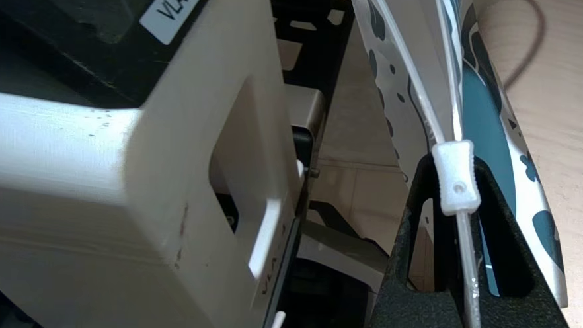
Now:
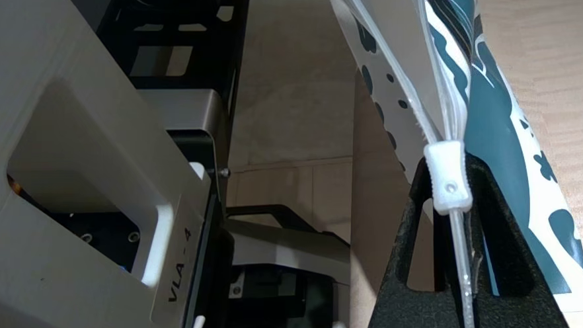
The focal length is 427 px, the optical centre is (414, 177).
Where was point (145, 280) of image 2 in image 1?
[252, 270]
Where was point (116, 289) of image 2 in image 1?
[239, 279]
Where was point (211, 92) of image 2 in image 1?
[316, 92]
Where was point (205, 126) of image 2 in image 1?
[308, 125]
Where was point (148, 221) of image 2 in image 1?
[255, 210]
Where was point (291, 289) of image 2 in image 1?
[324, 289]
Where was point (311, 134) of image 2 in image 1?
[363, 138]
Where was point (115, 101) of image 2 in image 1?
[272, 98]
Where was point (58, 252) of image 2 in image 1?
[219, 240]
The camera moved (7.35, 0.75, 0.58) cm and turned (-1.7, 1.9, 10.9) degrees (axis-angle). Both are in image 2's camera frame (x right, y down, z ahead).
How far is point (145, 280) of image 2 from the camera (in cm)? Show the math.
Same point in image 1: (252, 270)
Lens distortion: small
Without the rotation = (252, 270) rotated by (1.7, -1.9, -10.9) degrees = (256, 288)
Parallax in x = 256 - 145 = 111 px
Pixels from centre = 256 - 414 = -158 px
Depth = (focal length × move right - pixels from centre × move ahead) / parallax = (427 × 7.35 - (-158) × 0.58) / 111 = (3138.45 - (-91.64)) / 111 = 3230.09 / 111 = 29.1 cm
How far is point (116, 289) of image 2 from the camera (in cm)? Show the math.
Same point in image 1: (239, 279)
Lens distortion: small
Without the rotation = (239, 279) rotated by (1.7, -1.9, -10.9) degrees = (245, 300)
Parallax in x = 245 - 116 = 129 px
Pixels from centre = 245 - 414 = -169 px
Depth = (focal length × move right - pixels from centre × move ahead) / parallax = (427 × 7.35 - (-169) × 0.58) / 129 = (3138.45 - (-98.02)) / 129 = 3236.47 / 129 = 25.1 cm
